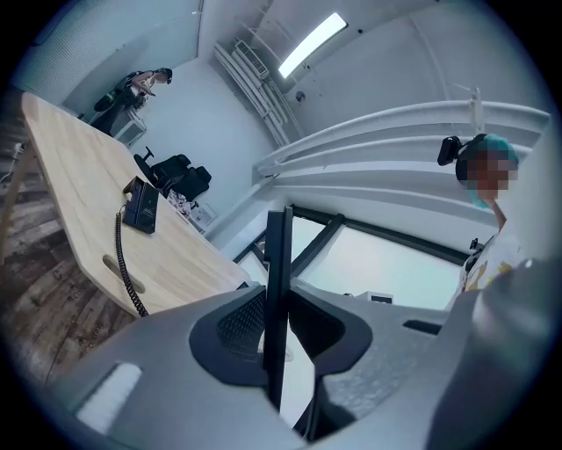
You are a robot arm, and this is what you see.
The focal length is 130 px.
The camera sees the point at (214,132) at a depth of 2.18m.
Relative to the camera, the point at (347,215) sits at a depth of 1.29m.
Seen from the camera, the point at (246,215) lies at a depth of 2.21m.
In this image, the depth of the point at (333,287) is roughly 0.97m.
Of the pair the point at (195,163) and the point at (182,264), the one farther out is the point at (195,163).
